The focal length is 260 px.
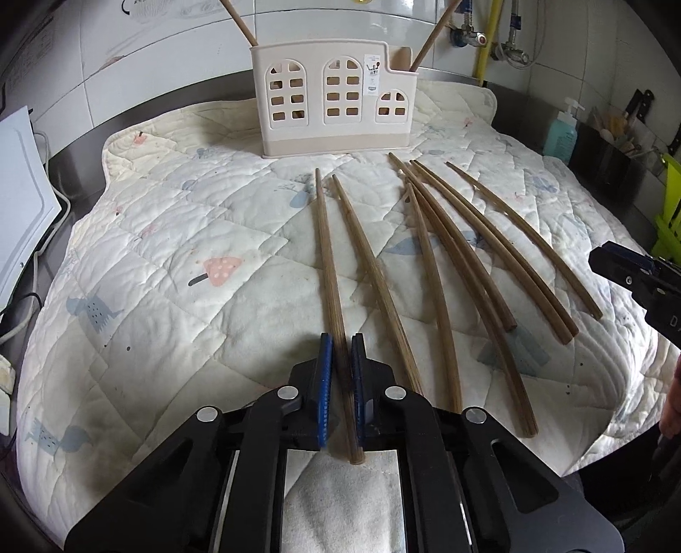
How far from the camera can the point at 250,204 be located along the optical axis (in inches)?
8.41

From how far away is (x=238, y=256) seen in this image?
17.0 cm

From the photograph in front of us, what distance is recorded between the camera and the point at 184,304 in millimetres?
142

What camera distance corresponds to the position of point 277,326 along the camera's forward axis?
5.31 inches

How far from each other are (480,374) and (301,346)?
9.3 centimetres

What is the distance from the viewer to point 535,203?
23.2 cm

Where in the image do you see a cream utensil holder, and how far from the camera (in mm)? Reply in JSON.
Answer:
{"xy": [336, 98], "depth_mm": 246}

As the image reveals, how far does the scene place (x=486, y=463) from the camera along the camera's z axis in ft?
0.144

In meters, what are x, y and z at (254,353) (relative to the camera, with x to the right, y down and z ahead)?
(-0.045, 0.040, 0.124)

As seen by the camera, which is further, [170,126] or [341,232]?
[170,126]

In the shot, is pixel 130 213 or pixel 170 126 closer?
pixel 130 213

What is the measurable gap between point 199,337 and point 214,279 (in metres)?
0.043

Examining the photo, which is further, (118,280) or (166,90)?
(166,90)

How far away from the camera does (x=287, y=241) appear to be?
0.180 m

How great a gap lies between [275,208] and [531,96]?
0.726 meters

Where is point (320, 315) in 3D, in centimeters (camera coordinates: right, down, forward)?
(-1.2, 2.2, 14.0)

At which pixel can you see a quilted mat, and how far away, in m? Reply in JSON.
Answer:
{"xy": [170, 255], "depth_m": 0.172}

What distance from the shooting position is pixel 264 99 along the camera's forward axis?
0.234m

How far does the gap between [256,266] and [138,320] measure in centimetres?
9.1
